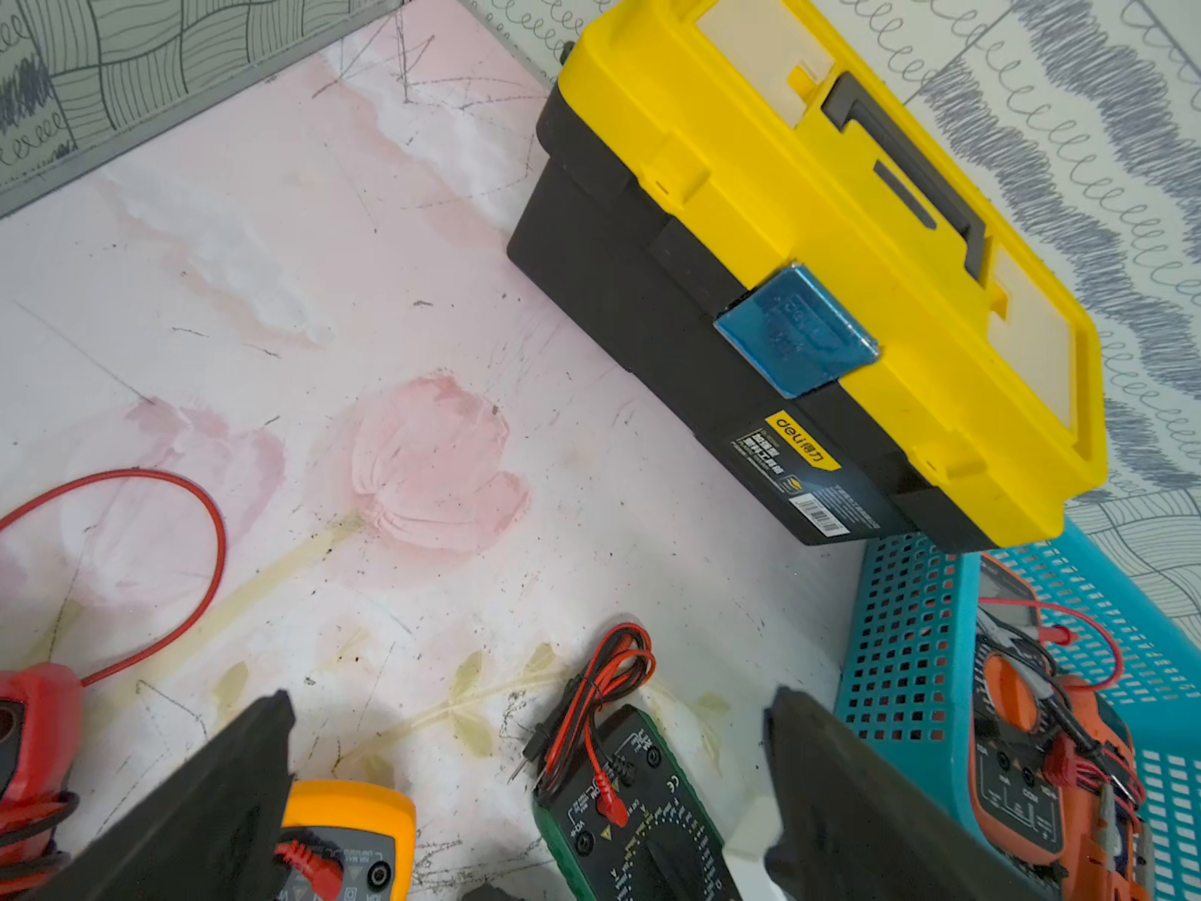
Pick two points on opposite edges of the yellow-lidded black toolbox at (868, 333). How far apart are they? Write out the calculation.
Actual span ≈ 34.7 cm
Endpoints: (574, 48), (1063, 521)
Span in the image = √((1063 − 574)² + (521 − 48)²) = 680 px
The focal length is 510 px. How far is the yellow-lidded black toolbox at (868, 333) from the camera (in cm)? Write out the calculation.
Distance from the camera = focal length × actual span / span in the image = 510 × 34.7 / 680 = 26.0 cm
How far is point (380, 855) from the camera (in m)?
0.201
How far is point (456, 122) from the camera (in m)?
0.408
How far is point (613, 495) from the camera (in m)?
0.354
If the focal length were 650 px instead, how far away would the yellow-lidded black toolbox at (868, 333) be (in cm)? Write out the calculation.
Distance from the camera = focal length × actual span / span in the image = 650 × 34.7 / 680 = 33.2 cm
